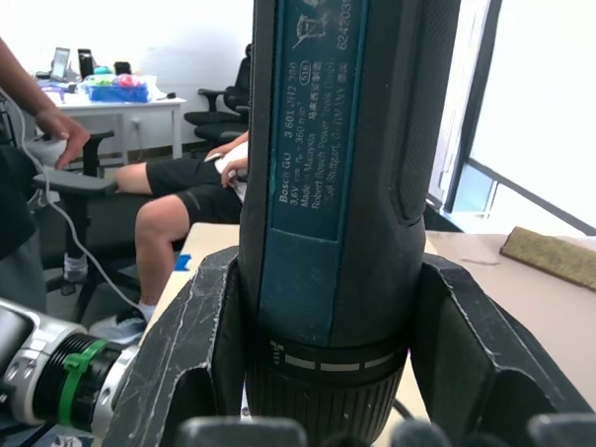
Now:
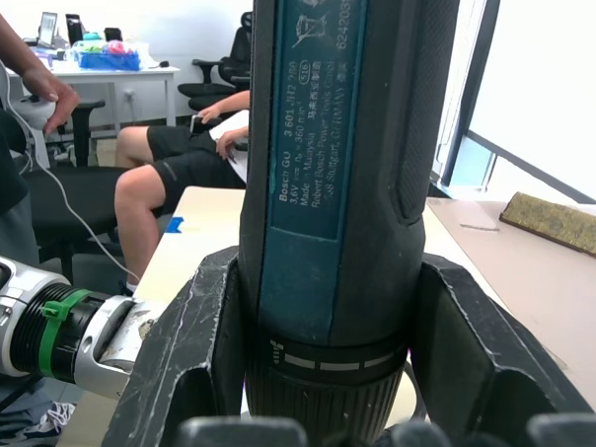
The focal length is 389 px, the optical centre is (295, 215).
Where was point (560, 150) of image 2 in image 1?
[560, 179]
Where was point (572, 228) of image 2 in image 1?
[571, 262]
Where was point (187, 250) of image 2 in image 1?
hidden
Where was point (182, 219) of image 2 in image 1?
[189, 257]
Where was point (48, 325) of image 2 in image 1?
[69, 376]
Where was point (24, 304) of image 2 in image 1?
[47, 356]
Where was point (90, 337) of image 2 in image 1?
[108, 389]
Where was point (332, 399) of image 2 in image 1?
on the gripper
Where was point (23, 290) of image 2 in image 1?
[46, 342]
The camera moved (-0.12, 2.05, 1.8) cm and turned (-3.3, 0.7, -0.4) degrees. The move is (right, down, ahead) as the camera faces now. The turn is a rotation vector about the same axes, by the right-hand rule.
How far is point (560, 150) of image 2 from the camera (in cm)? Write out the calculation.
In image 1: (560, 179)
Lens distortion: small
With the camera's turn undone = (560, 179) rotated by (3.3, -0.7, 0.4) degrees = (555, 158)
Disparity in y = 158 - 150 = 8 px, too small to triangulate
Depth ~ 99.2 cm
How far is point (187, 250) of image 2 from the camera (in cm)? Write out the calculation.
In image 1: hidden, so can't triangulate
Depth ~ 46.9 cm
